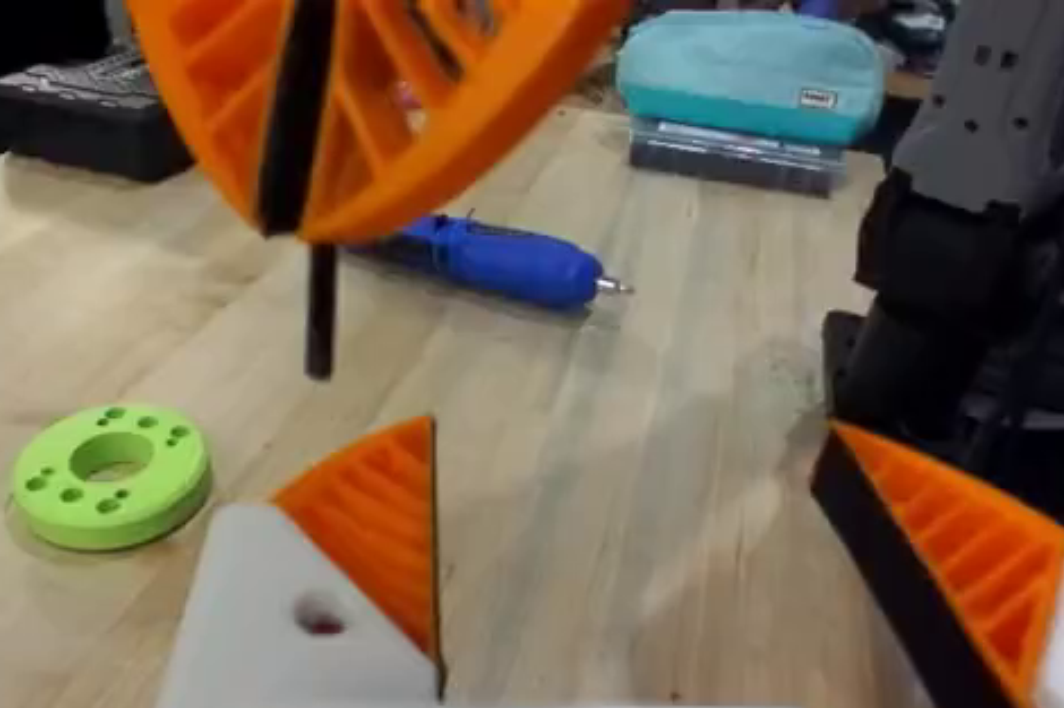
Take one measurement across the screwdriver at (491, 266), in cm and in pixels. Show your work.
True size: about 4.2 cm
Edges: (485, 290), (501, 228)
Apparent size = sqrt((501 - 485)^2 + (290 - 228)^2) = 64 px
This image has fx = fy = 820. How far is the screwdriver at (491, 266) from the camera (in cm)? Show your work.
Distance from the camera = focal length * true size / apparent size = 820 * 4.2 / 64 = 53.8 cm
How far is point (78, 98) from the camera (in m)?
0.69
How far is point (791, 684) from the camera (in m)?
0.34
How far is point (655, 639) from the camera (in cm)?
35.2
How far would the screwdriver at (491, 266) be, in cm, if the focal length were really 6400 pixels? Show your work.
Distance from the camera = focal length * true size / apparent size = 6400 * 4.2 / 64 = 420.0 cm
